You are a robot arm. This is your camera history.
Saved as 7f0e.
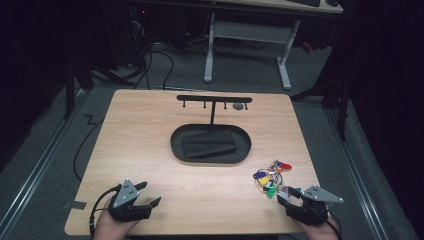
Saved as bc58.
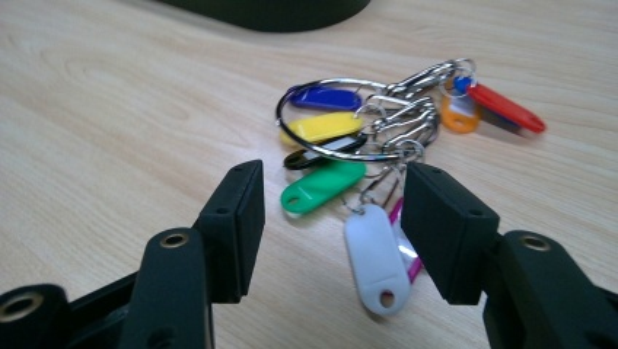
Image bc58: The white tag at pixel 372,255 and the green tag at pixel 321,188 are 1.6 inches apart.
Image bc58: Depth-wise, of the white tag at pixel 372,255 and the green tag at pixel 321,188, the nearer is the white tag.
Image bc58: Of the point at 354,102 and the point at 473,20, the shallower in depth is the point at 354,102.
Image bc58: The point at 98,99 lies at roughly 8.3 inches from the camera.
